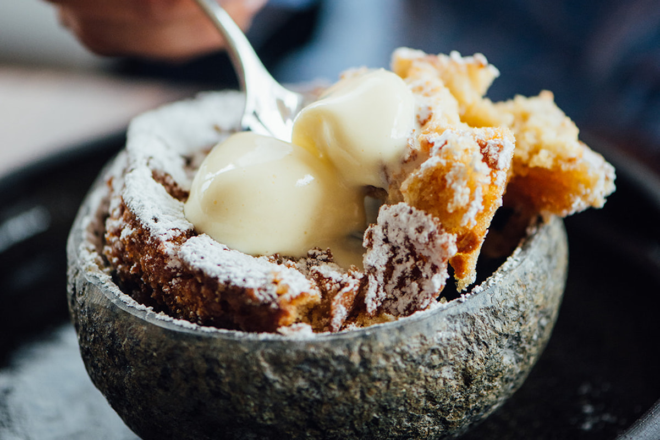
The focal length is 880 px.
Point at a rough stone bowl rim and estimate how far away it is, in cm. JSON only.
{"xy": [258, 336], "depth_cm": 19.2}
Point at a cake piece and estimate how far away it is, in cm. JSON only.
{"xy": [534, 132], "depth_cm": 23.5}
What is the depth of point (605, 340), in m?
0.27
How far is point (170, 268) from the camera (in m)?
0.20
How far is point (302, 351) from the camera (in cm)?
19.1
